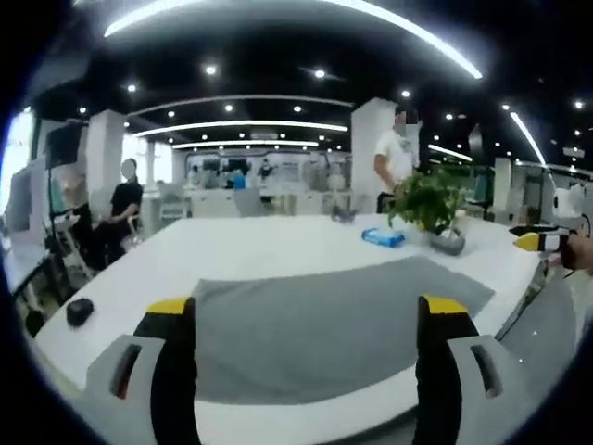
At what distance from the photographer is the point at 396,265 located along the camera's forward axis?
0.55 m

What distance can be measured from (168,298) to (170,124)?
563.5 centimetres

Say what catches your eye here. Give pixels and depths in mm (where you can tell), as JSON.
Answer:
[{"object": "white table", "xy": [241, 250], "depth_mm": 653}, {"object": "black mouse", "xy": [79, 311]}, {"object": "grey towel", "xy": [324, 311], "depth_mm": 353}]

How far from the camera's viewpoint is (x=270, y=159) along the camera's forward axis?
535.8cm

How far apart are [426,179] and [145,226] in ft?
10.96

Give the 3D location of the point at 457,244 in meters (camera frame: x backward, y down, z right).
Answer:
(-0.573, 0.106, 0.578)

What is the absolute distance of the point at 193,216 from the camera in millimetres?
2552

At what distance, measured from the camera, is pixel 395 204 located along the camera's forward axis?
2.659 ft

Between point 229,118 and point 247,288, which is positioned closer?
point 247,288

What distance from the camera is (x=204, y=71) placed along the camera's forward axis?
2.32 m

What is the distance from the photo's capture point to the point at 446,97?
111.28 inches

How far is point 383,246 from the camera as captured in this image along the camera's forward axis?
2.390 ft

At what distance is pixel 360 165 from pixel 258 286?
13.169ft

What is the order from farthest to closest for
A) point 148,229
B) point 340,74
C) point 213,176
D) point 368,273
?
point 213,176 → point 340,74 → point 148,229 → point 368,273

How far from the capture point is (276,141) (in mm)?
5221

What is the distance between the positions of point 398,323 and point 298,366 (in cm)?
20.1

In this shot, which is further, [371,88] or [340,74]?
[371,88]

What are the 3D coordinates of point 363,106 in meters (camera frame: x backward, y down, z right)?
(-3.846, -2.504, 1.358)
